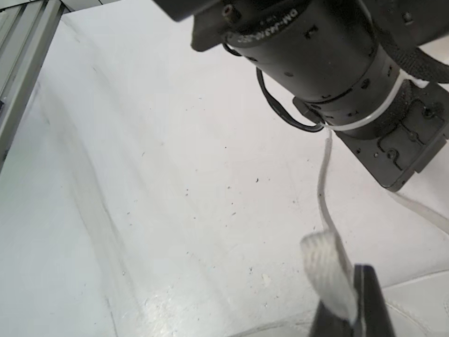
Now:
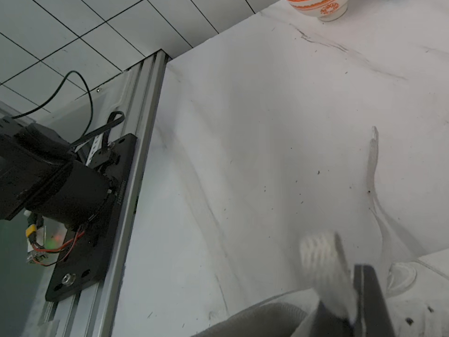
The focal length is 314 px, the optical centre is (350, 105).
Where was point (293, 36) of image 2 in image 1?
hidden
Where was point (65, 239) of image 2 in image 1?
out of view
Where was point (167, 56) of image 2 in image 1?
[64, 7]
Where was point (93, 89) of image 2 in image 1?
out of view
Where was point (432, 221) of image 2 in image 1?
[382, 248]
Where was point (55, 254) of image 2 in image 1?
out of view
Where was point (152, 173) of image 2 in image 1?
[22, 154]
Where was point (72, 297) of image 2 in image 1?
out of view
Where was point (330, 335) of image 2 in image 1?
on the gripper
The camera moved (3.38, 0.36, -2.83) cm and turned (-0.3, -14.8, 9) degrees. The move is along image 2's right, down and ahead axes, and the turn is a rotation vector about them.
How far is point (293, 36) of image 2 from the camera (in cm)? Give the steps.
Match in image 1: hidden, so can't triangulate
Estimated depth ≈ 48.4 cm
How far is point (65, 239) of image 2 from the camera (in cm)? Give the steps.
Match in image 1: out of view, so can't triangulate
Estimated depth ≈ 37.8 cm
